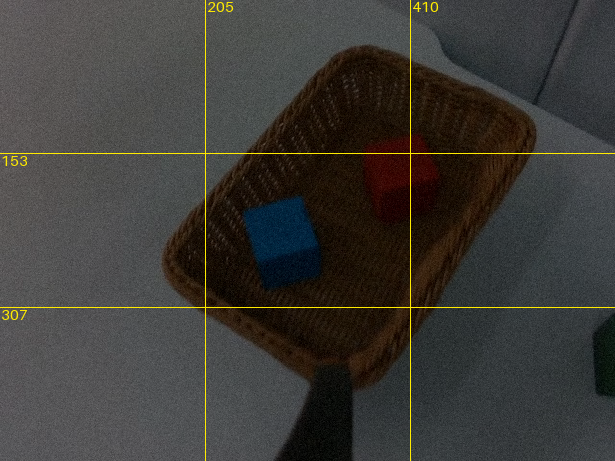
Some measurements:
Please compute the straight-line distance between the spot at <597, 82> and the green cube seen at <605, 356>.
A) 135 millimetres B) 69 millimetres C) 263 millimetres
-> C
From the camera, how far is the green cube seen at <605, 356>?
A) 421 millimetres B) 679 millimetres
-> A
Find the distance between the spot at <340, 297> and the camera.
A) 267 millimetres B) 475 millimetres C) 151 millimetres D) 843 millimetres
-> B
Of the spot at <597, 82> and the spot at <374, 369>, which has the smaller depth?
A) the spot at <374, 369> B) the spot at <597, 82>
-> A
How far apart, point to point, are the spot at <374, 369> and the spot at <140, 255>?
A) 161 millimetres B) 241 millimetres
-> B
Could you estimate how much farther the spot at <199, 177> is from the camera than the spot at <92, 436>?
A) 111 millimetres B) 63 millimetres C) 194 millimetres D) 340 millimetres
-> A
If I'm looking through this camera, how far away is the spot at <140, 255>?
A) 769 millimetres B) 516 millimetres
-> B
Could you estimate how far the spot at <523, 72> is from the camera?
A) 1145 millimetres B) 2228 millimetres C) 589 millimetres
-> C
